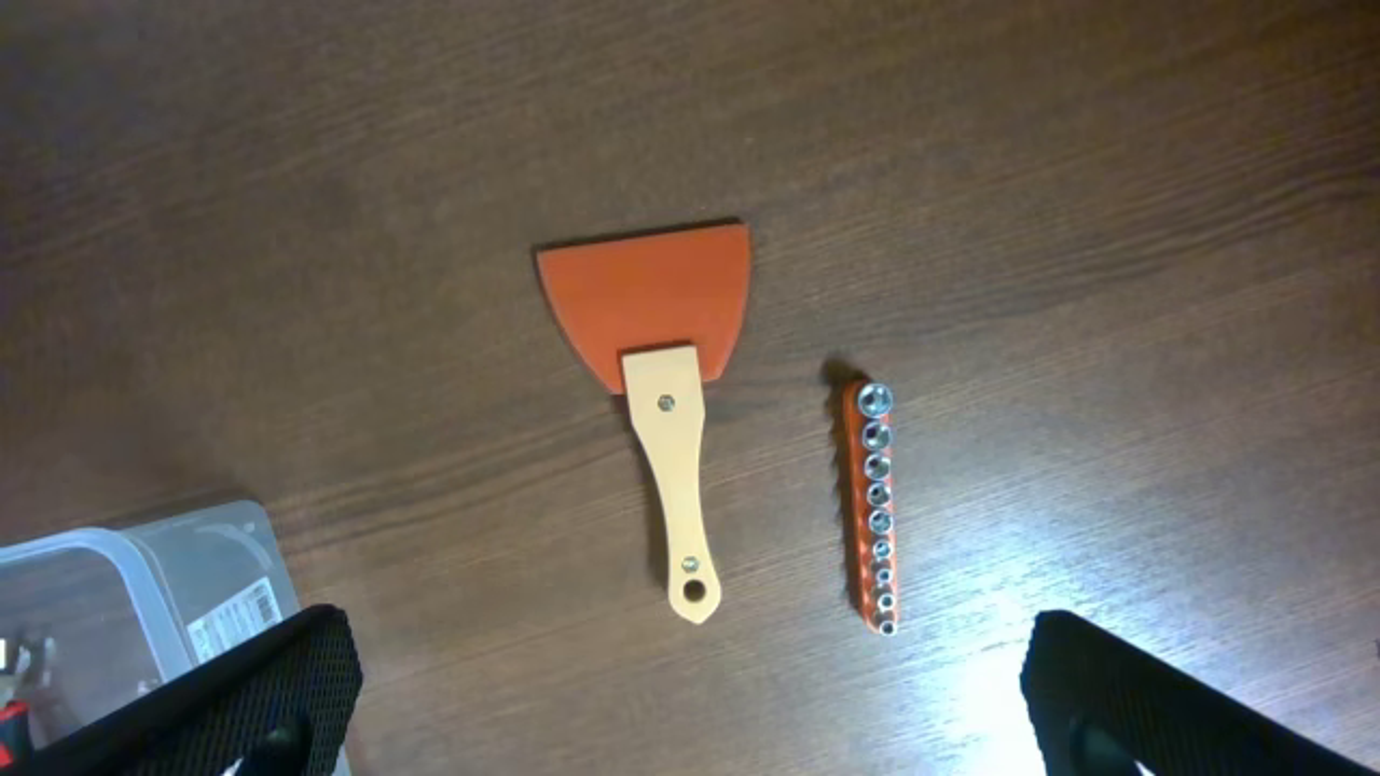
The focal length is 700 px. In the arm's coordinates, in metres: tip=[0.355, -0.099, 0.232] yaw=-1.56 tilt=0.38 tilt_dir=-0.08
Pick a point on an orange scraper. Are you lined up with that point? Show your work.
Orange scraper: pixel (643, 292)
Spot straight below the gripper: (667, 438)
Offset right in the image: about -0.011 m
Offset up in the image: about 0.067 m
Image right, in the arm's axes = (cos(yaw), sin(yaw)) = (cos(-1.56), sin(-1.56)) = (0.011, -1.000)
Image up, in the arm's axes = (-sin(yaw), cos(yaw)) = (1.000, 0.011)
Move = offset right * image right + offset up * image up = -0.011 * (0.011, -1.000) + 0.067 * (1.000, 0.011) = (0.067, 0.012) m
Target = tip + move = (0.355, -0.099) + (0.067, 0.012) = (0.422, -0.087) m
Length of the move = sqrt(0.067^2 + 0.012^2) = 0.068 m
Lined up (within 0.02 m)? 0.068 >= 0.02, so no
